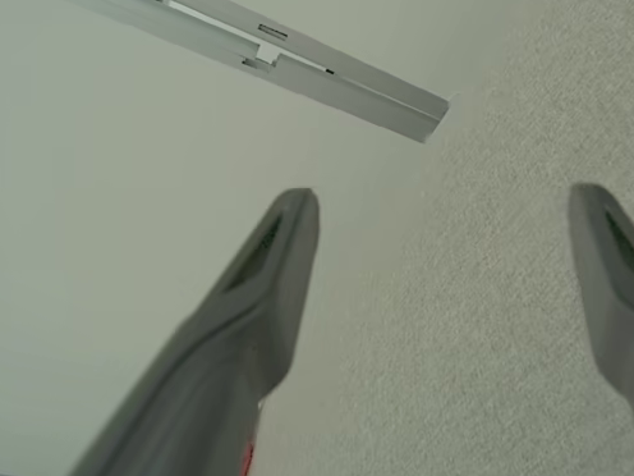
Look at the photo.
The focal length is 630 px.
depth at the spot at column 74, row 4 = 763 mm
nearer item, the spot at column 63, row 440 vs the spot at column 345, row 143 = the spot at column 345, row 143
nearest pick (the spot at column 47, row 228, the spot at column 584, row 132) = the spot at column 584, row 132
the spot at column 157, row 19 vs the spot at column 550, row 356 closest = the spot at column 550, row 356
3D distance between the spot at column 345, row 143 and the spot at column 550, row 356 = 648 mm
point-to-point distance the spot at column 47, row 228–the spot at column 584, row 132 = 874 mm
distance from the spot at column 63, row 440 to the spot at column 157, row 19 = 866 mm
